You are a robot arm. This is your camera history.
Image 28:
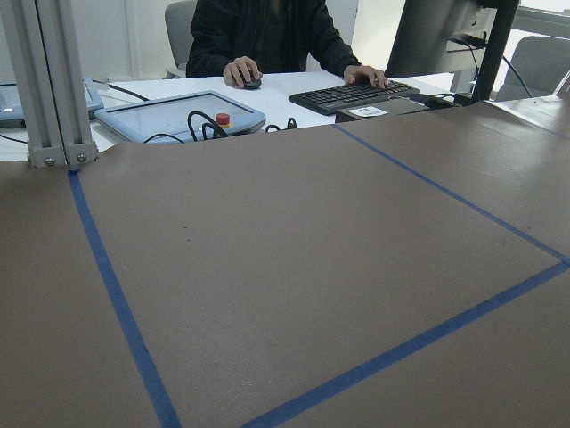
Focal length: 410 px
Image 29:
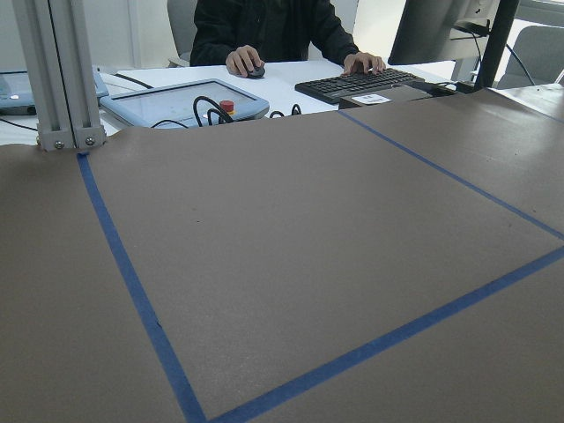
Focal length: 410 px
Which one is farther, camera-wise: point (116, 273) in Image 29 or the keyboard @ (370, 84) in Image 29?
That would be the keyboard @ (370, 84) in Image 29.
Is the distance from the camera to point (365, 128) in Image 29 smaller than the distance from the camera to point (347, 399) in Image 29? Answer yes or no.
no
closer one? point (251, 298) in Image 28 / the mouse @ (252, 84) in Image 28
Point (251, 298) in Image 28 is closer to the camera.
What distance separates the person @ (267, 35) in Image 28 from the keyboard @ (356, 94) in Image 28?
That's roughly 356 millimeters.
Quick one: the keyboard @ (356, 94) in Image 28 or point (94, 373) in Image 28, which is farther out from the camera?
Looks like the keyboard @ (356, 94) in Image 28.
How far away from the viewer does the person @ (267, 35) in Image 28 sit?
I'd estimate 1264 millimeters.
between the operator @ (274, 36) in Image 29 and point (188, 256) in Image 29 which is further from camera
The operator @ (274, 36) in Image 29 sits farther back.
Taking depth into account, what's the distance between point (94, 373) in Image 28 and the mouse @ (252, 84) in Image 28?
Close to 966 millimeters.
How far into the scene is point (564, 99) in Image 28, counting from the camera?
Approximately 979 millimeters.
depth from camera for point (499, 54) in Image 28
Roughly 911 millimeters from the viewpoint.
